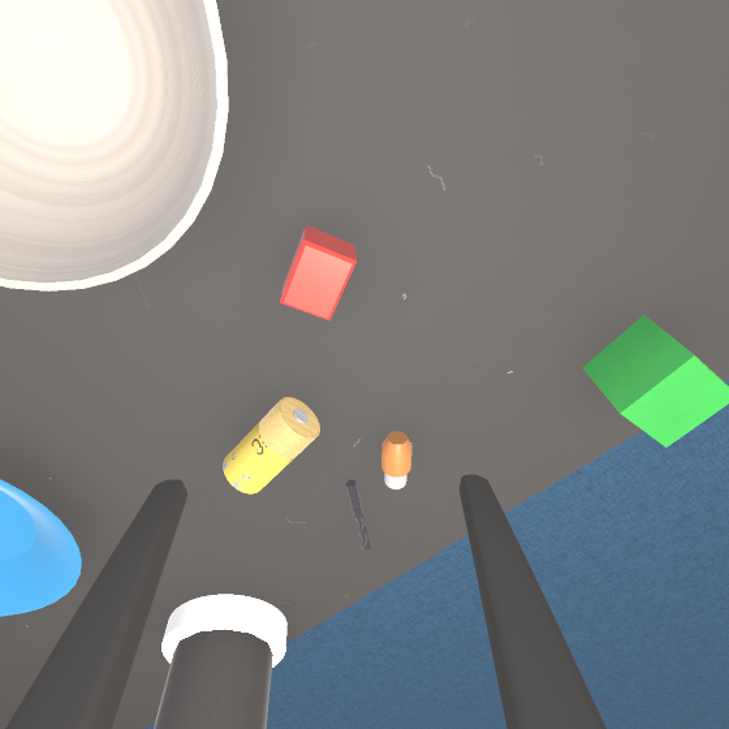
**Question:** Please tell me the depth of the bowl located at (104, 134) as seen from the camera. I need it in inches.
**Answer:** 6.4

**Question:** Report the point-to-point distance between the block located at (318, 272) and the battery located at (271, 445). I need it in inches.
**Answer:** 3.6

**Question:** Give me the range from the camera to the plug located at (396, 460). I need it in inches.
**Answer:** 9.6

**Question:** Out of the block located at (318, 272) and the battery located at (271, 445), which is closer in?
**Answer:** block

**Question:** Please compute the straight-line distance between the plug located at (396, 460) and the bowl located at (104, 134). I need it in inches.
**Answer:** 7.5

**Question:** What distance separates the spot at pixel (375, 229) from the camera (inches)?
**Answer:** 7.6

